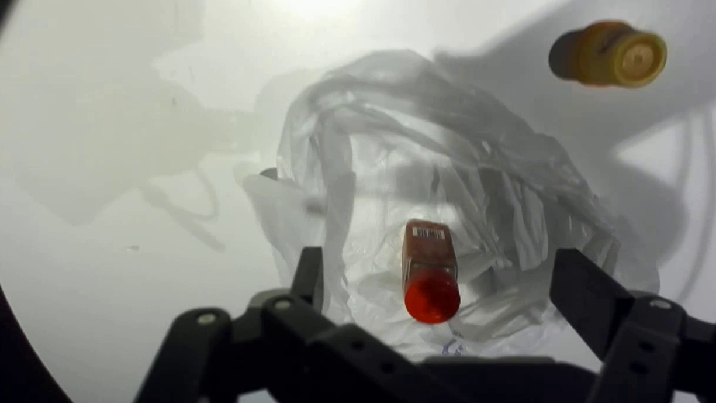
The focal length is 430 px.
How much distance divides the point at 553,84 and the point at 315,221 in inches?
9.78

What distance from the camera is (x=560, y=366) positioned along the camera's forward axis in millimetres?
93

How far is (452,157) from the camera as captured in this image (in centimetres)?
39.8

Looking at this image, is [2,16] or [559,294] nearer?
[559,294]

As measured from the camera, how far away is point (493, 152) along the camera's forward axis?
0.388m

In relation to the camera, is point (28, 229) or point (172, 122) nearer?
point (172, 122)

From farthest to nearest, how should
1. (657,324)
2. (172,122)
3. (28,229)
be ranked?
(28,229)
(172,122)
(657,324)

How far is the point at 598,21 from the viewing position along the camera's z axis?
34.5 cm

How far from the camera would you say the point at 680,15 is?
0.339 meters

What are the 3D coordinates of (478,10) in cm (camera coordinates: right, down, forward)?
(9.8, -15.4, 34.9)

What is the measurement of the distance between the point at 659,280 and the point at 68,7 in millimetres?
619

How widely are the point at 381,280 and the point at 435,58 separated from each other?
0.213 metres

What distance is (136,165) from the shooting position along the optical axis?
436 mm

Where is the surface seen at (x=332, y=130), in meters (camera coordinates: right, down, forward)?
(-0.024, -0.066, 0.402)

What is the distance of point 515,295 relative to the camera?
432 mm

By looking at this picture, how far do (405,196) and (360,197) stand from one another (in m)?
0.044

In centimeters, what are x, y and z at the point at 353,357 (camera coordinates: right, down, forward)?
(-0.1, 3.2, 8.7)

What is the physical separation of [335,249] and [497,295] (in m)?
0.173

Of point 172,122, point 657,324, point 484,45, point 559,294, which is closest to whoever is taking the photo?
point 657,324

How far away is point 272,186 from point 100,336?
12.64 inches

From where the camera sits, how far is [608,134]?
0.385 metres

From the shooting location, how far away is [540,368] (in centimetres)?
9.4

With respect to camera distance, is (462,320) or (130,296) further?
(130,296)
